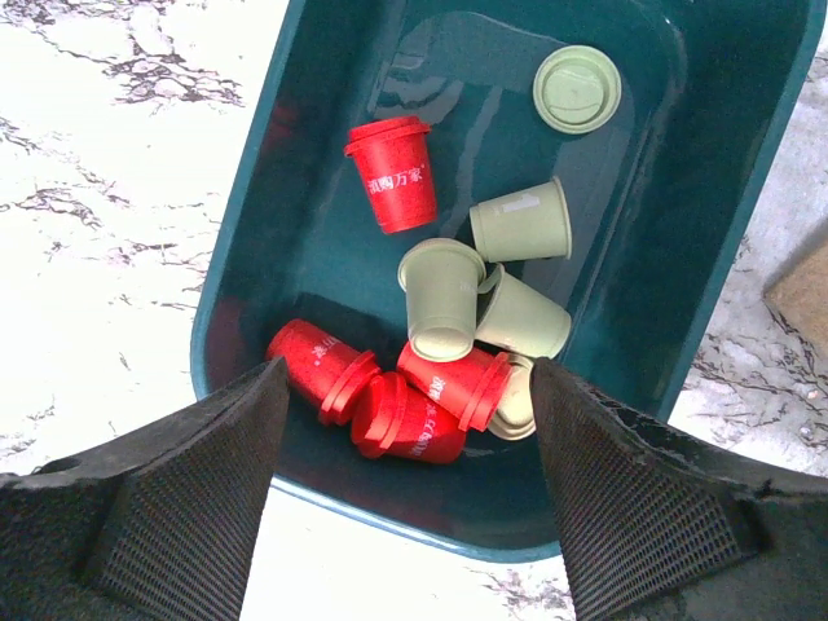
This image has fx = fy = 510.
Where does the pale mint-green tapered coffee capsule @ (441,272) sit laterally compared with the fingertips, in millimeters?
Right: 15 mm.
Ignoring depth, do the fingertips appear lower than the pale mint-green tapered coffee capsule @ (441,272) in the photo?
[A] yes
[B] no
A
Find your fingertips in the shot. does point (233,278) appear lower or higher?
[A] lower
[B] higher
B
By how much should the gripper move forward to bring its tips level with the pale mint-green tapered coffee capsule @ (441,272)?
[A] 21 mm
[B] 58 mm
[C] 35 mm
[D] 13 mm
B
